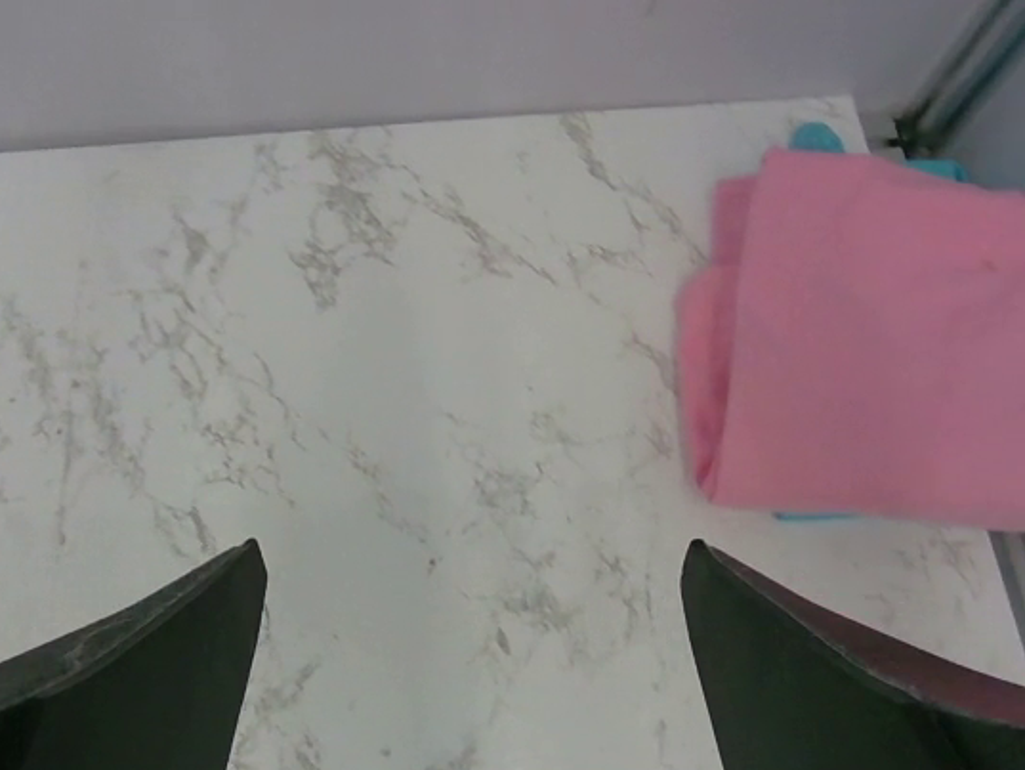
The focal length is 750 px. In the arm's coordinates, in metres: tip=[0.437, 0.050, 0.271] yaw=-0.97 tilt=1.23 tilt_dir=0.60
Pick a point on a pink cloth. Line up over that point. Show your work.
Pink cloth: at (888, 320)
Going straight down, the gripper lands at: (475, 673)
Gap right in the image ~ 0.219 m
Gap up in the image ~ 0.172 m
Image right, in the arm's axes = (cos(yaw), sin(yaw)) = (cos(-0.97), sin(-0.97)) = (0.565, -0.825)
Image up, in the arm's axes = (-sin(yaw), cos(yaw)) = (0.825, 0.565)
Move = gap right * image right + gap up * image up = 0.219 * (0.565, -0.825) + 0.172 * (0.825, 0.565) = (0.266, -0.083) m
New position = tip + move = (0.437, 0.050) + (0.266, -0.083) = (0.703, -0.033) m
Distance to move = sqrt(0.266**2 + (-0.083)**2) = 0.279 m
Lined up before moving (within 0.02 m)? 0.279 >= 0.02, so no
